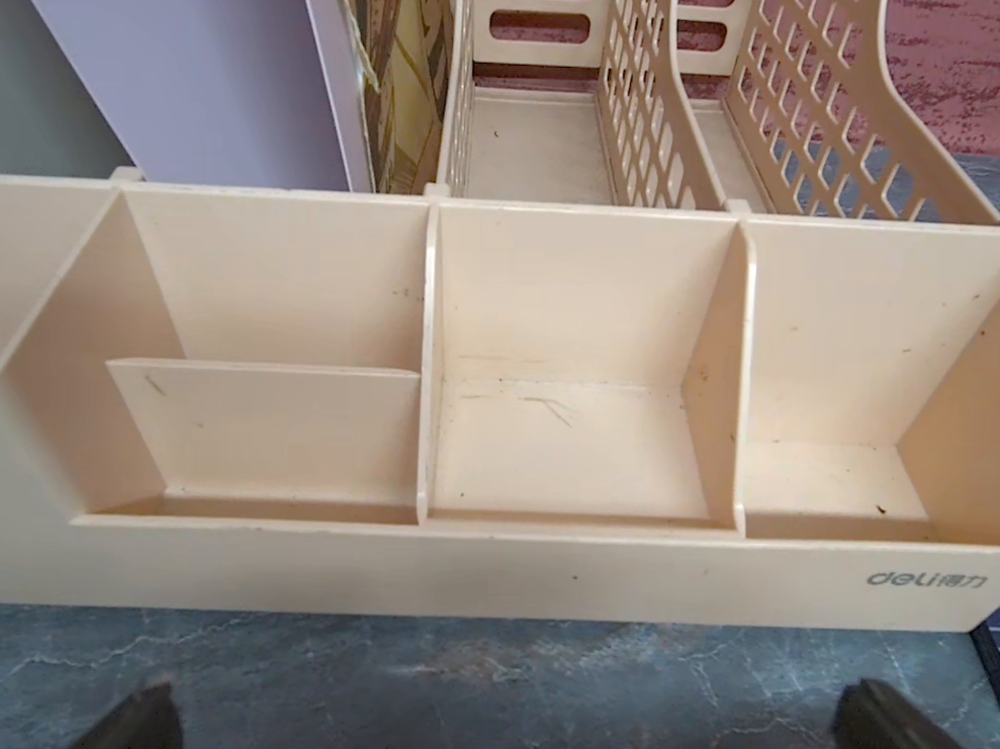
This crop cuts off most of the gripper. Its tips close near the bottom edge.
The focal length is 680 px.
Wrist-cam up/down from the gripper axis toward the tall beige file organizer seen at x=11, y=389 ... up
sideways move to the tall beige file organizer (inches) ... 3.9 left
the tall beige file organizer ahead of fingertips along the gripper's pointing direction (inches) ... 2.2
